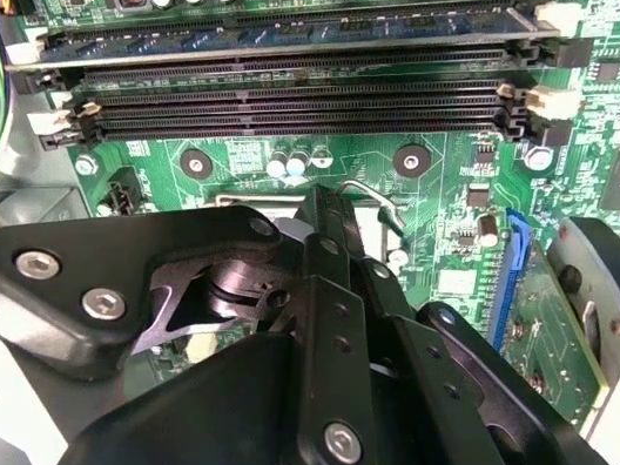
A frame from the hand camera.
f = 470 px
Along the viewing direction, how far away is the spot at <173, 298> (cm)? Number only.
10.1
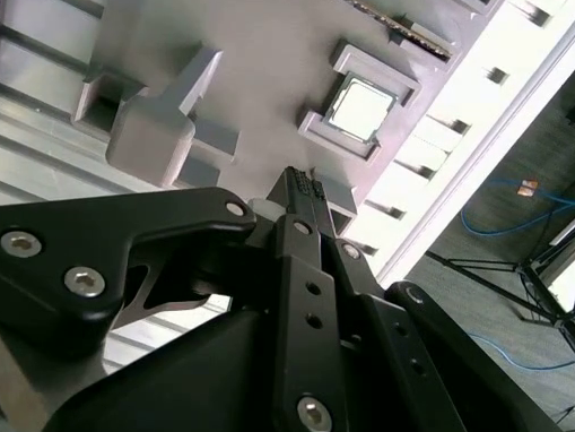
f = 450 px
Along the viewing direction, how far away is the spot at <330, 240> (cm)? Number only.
13.1
